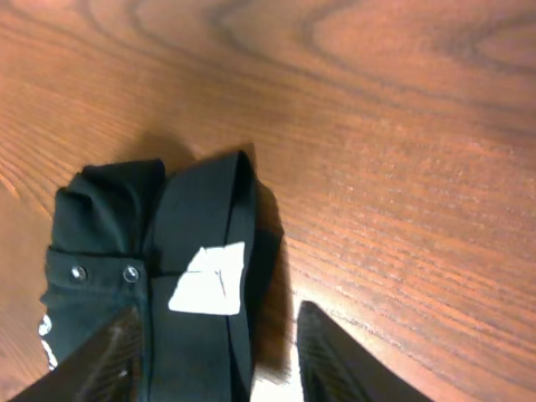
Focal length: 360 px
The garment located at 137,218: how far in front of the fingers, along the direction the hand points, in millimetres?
176 millimetres.
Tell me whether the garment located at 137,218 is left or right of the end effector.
Easy: left.
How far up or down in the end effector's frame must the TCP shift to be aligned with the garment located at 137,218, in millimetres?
The gripper should go 58 millimetres down.
